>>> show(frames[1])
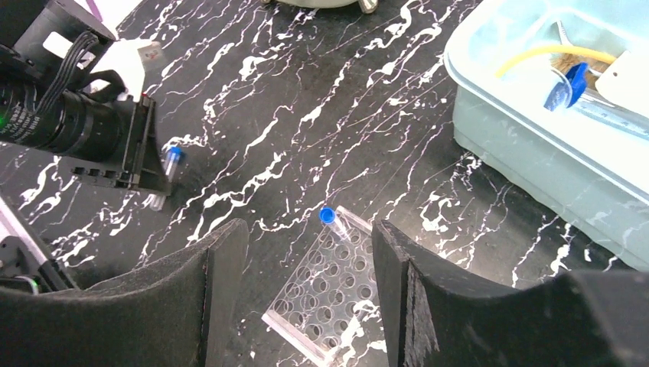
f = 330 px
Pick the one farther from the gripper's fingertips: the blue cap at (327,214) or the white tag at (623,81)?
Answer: white tag
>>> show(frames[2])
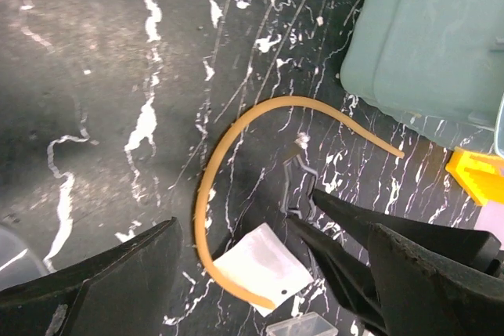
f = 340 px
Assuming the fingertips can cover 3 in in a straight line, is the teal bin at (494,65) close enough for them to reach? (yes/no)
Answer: no
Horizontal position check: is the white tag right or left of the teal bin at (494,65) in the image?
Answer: left
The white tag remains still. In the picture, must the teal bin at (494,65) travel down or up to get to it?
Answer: down
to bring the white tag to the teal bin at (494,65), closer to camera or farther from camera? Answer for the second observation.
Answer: closer
